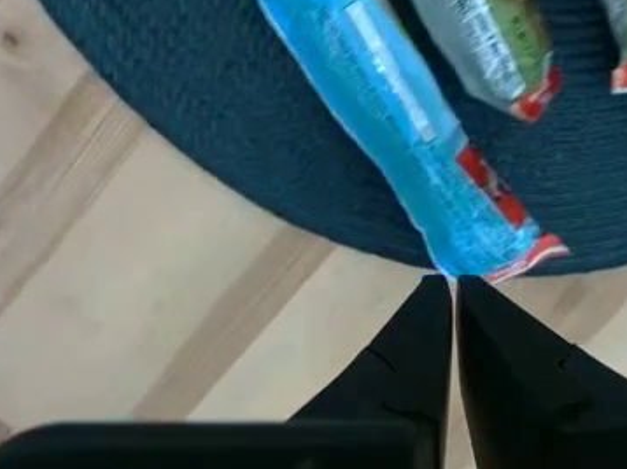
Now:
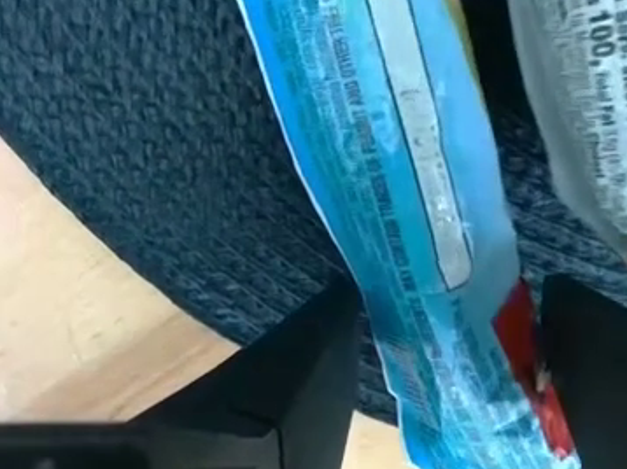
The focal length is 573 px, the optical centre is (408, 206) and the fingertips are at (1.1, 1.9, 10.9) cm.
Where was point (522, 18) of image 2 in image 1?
[425, 6]
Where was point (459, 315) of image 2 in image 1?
[435, 155]
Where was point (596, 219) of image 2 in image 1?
[491, 98]
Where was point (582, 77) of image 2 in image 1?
[459, 27]
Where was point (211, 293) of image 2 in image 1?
[303, 209]
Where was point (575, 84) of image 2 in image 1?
[458, 31]
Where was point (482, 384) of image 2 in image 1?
[459, 191]
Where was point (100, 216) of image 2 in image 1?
[237, 181]
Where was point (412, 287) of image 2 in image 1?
[409, 147]
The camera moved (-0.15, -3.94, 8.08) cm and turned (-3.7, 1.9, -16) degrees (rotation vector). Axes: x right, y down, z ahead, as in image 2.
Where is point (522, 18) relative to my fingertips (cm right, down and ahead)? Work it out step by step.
Same point in image 1: (425, 6)
Lens distortion: small
With the camera's turn undone = (425, 6) rotated by (3.7, -1.9, 16) degrees = (467, -25)
Disparity in x = 467 − 522 = -55 px
Pixels from centre = 467 − 408 = 59 px
Depth = (focal length × move right − pixels from centre × move ahead) ÷ disparity = (573 × (-0.15) − 59 × 8.08) ÷ (-55) = (-85.95 − 476.72) ÷ (-55) = -562.67 ÷ (-55) = 10.2 cm
Right of the camera = (x − centre x) × depth ÷ focal length = (522 − 408) × 10.2 ÷ 573 = 2.0 cm
Down from the camera = (y − centre y) × depth ÷ focal length = (18 − 206) × 10.2 ÷ 573 = -3.3 cm
Offset = (right, down, depth) − fingertips = (2.0, -3.3, 10.2) − (1.1, 1.9, 10.9) = (0.9, -5.2, -0.7) cm
Would closing now pinch that exact spot? no
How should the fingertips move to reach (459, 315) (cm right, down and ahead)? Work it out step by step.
Same point in image 1: (435, 155)
Lens distortion: small
With the camera's turn undone = (435, 155) rotated by (3.7, -1.9, 16) degrees = (435, 125)
Disparity in y = 125 − 315 = -190 px
Pixels from centre = 125 − 206 = -81 px
Depth = (focal length × move down − pixels from centre × move ahead) ÷ disparity = (573 × (-3.94) − (-81) × 8.08) ÷ (-190) = (-2257.62 − (-654.48)) ÷ (-190) = -1603.14 ÷ (-190) = 8.4 cm
Right of the camera = (x − centre x) × depth ÷ focal length = (459 − 408) × 8.4 ÷ 573 = 0.7 cm
Down from the camera = (y − centre y) × depth ÷ focal length = (315 − 206) × 8.4 ÷ 573 = 1.6 cm
Offset = (right, down, depth) − fingertips = (0.7, 1.6, 8.4) − (1.1, 1.9, 10.9) = (-0.4, -0.3, -2.5) cm
Would closing now pinch that exact spot? maybe
